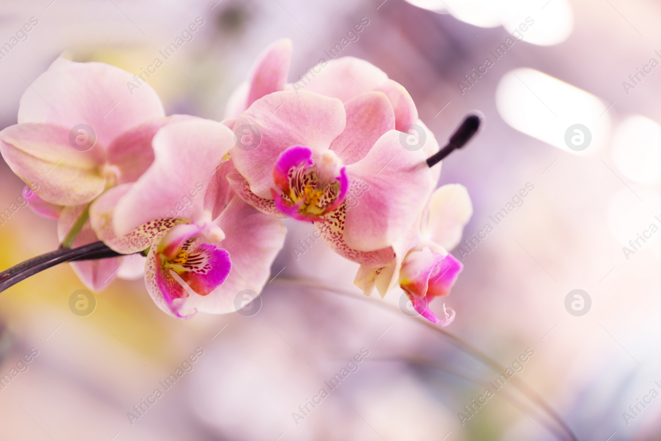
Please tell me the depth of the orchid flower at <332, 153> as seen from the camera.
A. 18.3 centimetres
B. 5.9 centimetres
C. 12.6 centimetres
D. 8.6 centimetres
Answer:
A
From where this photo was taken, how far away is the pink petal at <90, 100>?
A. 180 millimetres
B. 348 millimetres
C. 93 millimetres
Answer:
A
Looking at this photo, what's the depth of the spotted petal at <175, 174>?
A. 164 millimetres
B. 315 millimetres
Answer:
A
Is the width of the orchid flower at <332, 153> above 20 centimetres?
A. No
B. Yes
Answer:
A
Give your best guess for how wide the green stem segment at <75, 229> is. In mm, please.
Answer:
4 millimetres
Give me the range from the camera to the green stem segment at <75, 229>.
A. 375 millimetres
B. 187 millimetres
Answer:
B
